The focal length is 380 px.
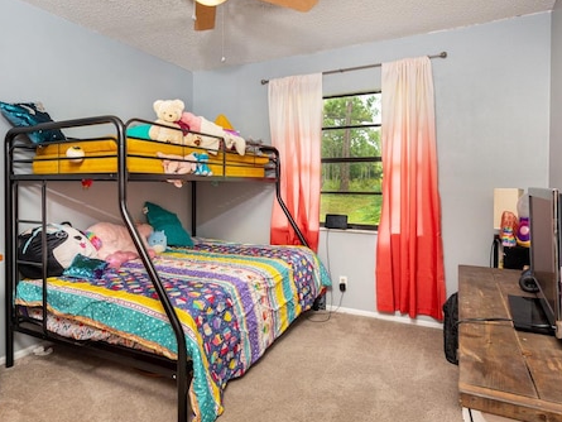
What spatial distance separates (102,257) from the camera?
2542mm

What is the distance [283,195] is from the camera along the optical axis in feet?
11.8

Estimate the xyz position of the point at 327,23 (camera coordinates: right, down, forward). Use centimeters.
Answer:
(34, -140, 286)

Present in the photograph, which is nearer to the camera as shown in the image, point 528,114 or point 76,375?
point 76,375

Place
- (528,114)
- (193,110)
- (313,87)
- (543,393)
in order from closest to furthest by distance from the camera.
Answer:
1. (543,393)
2. (528,114)
3. (313,87)
4. (193,110)

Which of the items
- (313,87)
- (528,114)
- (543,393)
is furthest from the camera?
(313,87)

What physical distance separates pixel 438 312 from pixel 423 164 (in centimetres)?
116

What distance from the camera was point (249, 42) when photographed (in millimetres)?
3192

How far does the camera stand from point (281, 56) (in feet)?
11.7

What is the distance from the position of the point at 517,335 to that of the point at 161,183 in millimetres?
3136

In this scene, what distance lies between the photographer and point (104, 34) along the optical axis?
293 centimetres

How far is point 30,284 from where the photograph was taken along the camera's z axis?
215cm

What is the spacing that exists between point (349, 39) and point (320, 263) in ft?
6.17

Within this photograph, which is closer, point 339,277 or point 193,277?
point 193,277

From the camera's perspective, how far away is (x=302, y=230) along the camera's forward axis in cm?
352

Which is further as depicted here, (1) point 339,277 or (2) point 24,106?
(1) point 339,277

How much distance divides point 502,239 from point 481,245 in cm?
69

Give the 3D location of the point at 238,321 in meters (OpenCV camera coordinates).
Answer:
(-0.23, 0.59, 2.05)

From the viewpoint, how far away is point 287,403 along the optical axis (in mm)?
1975

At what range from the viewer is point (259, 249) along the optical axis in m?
3.13

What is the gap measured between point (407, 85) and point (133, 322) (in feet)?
8.70

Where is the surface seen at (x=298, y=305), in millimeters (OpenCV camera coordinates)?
(120, 678, 2797)

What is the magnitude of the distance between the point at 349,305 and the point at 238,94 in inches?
90.2
